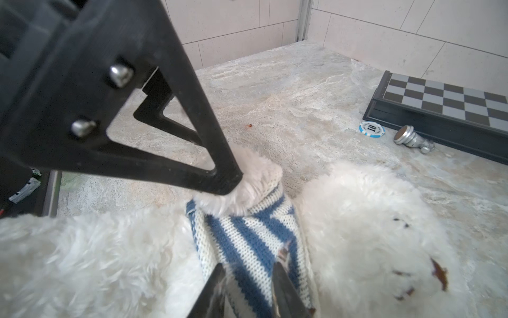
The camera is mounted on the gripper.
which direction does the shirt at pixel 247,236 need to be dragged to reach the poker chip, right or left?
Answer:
right
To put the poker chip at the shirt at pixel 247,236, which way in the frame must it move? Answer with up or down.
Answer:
down
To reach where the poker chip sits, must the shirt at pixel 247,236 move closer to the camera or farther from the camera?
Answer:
farther
